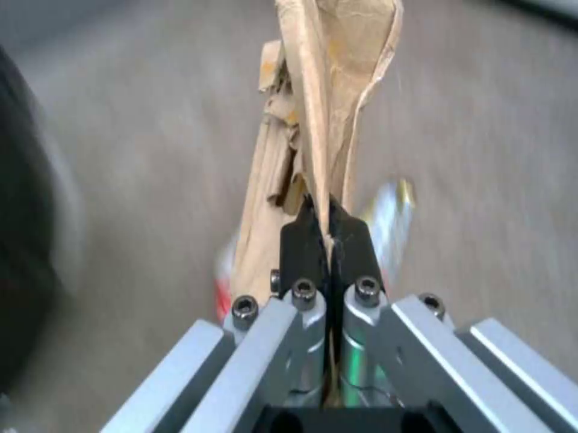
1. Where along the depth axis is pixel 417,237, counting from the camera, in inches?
19.6
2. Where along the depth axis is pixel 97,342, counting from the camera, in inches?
15.0
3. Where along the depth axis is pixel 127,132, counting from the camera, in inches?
21.8
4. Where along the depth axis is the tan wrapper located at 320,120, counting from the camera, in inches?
5.1
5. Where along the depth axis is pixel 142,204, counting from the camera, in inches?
19.0
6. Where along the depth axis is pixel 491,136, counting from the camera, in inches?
25.0
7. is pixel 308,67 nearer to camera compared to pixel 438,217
yes
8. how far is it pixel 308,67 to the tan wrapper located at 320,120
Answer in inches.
0.8
